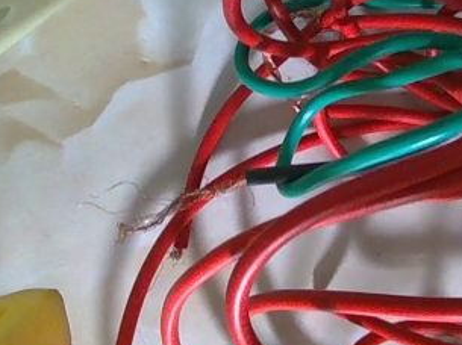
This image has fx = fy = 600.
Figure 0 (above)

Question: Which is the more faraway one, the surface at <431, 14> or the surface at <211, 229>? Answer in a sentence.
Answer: Of the two, the surface at <431, 14> and the surface at <211, 229>, the farther is the surface at <211, 229>.

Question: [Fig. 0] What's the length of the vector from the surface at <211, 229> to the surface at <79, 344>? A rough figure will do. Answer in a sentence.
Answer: The distance of the surface at <211, 229> from the surface at <79, 344> is about 4 centimetres.

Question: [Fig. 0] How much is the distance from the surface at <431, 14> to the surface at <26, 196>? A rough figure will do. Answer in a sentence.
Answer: From the surface at <431, 14> to the surface at <26, 196> it is 9 centimetres.

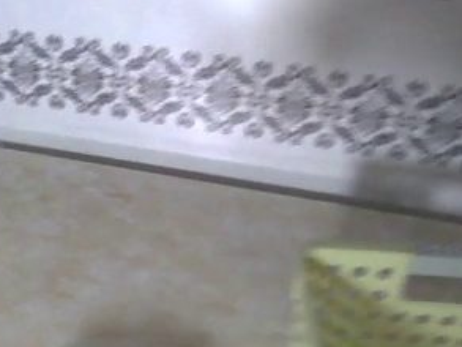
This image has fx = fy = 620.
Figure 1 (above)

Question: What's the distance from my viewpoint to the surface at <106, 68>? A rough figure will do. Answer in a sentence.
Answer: The photo places the surface at <106, 68> at a depth of 53 centimetres.

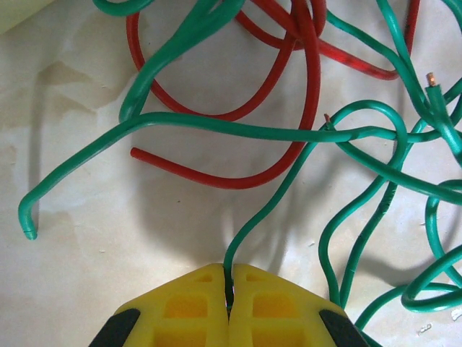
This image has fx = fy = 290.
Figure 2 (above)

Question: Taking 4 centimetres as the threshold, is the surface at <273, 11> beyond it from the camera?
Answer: yes

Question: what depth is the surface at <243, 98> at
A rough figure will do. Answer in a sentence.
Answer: By my estimate, the surface at <243, 98> is 10 centimetres from the camera.

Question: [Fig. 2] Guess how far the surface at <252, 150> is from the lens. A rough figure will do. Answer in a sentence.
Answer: The distance from the camera to the surface at <252, 150> is 10 centimetres.

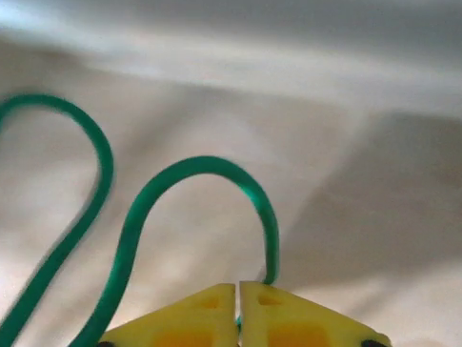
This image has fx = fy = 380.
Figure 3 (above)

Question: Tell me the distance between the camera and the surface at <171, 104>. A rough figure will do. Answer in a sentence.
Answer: Looking through the camera, the surface at <171, 104> is about 10 centimetres away.

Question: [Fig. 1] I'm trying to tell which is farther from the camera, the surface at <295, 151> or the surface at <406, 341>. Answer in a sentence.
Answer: Out of the surface at <295, 151> and the surface at <406, 341>, the one further from the camera is the surface at <295, 151>.

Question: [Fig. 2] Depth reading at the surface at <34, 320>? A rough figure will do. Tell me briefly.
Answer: The depth of the surface at <34, 320> is 9 centimetres.

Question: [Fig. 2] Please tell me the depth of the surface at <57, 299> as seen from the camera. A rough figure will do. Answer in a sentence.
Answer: The surface at <57, 299> has a depth from the camera of 9 centimetres.

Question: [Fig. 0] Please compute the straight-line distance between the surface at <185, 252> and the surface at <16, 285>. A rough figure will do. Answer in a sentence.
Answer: The vector from the surface at <185, 252> to the surface at <16, 285> has a length of 4 centimetres.

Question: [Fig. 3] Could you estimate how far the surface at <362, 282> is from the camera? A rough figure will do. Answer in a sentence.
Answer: Relative to the camera, the surface at <362, 282> sits at a depth of 10 centimetres.

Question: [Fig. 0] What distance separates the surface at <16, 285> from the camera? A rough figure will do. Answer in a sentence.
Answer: Looking through the camera, the surface at <16, 285> is about 13 centimetres away.

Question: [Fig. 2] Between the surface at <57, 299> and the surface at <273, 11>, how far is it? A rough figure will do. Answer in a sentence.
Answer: As the crow flies, the surface at <273, 11> to the surface at <57, 299> is 11 centimetres.

